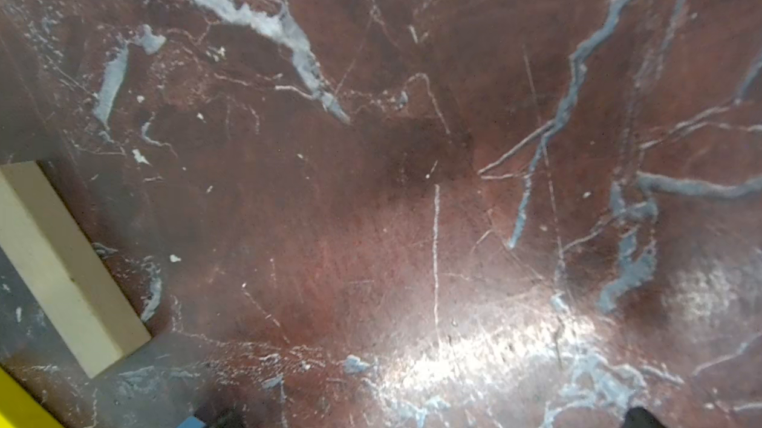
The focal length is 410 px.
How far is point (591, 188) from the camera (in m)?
0.113
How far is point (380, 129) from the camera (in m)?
0.128
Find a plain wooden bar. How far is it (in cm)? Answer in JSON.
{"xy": [34, 228], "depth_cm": 17.0}
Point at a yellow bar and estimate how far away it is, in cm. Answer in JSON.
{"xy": [2, 412], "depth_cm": 21.7}
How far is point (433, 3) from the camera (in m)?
0.114
